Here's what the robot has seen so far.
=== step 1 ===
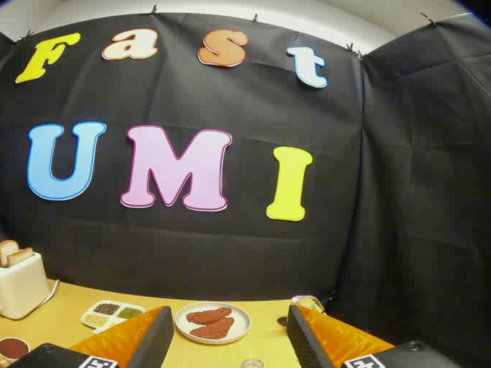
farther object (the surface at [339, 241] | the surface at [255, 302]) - the surface at [339, 241]
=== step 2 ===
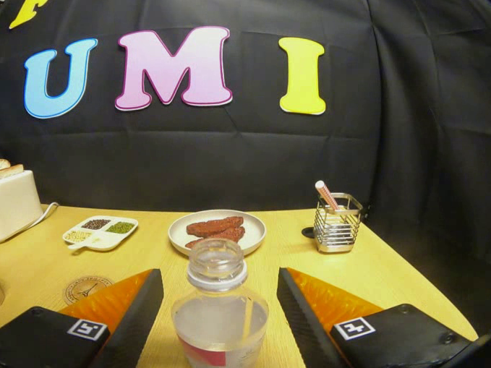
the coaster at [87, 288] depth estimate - 26.1 centimeters
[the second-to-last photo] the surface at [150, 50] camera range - 71.7 centimeters
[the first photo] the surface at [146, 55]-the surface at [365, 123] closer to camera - the surface at [146, 55]
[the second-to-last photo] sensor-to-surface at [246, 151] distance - 78.8 centimeters
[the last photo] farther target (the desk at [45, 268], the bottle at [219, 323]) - the desk
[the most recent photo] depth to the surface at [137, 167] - 63.8 centimeters
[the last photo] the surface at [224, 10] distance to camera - 54.4 centimeters
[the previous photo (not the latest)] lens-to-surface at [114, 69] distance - 68.4 centimeters
